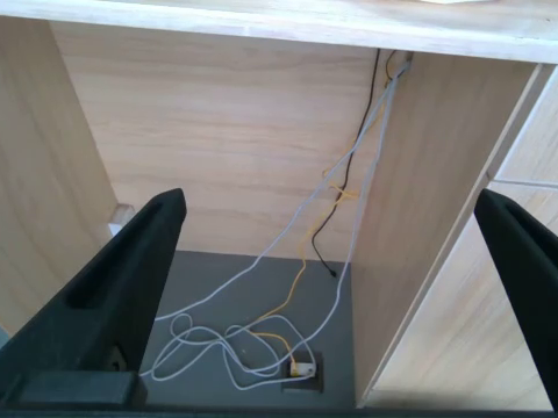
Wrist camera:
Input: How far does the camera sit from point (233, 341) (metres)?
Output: 1.149
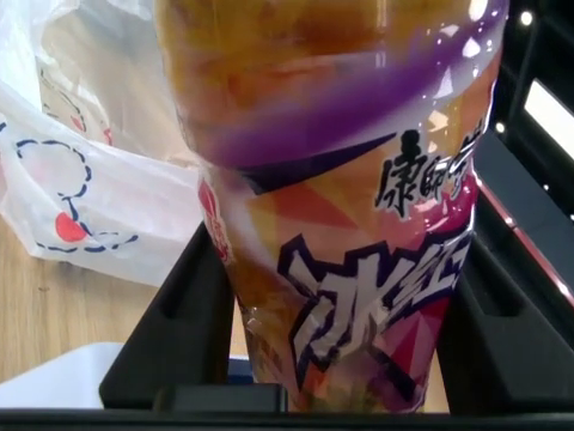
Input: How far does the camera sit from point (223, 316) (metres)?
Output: 0.087
